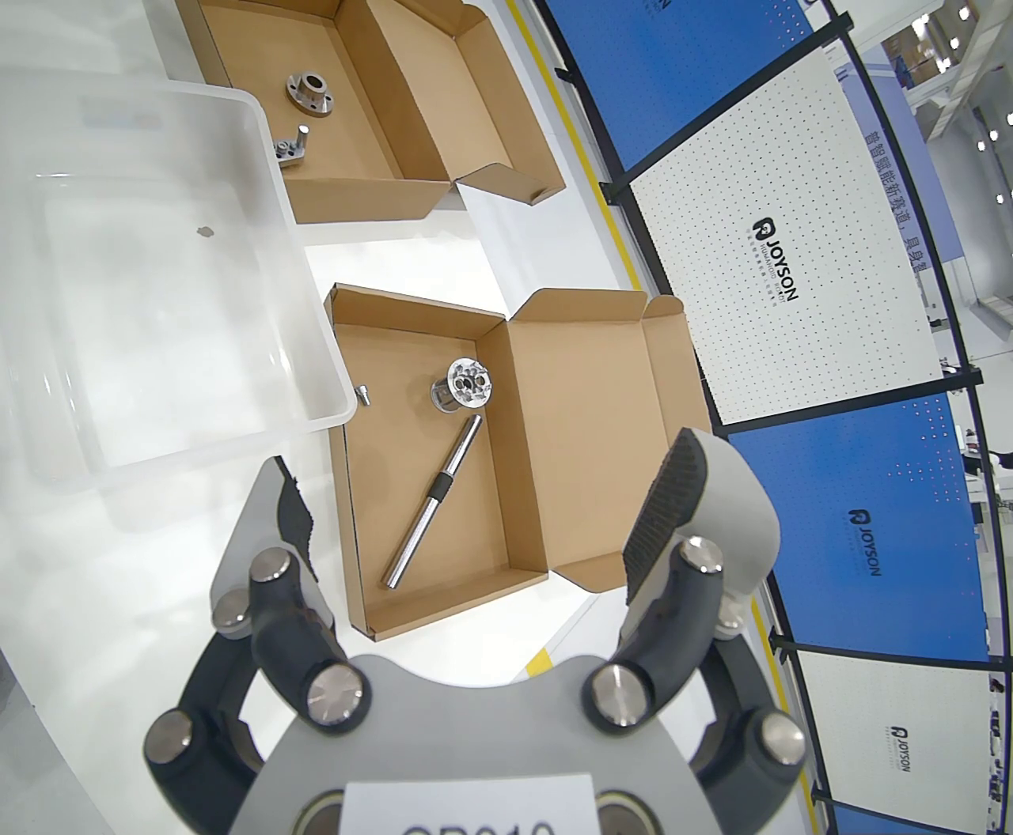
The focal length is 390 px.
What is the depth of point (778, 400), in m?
1.816
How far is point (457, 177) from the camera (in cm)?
46.9
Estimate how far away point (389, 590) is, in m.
0.389
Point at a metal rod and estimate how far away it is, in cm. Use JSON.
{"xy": [441, 485], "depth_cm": 42.9}
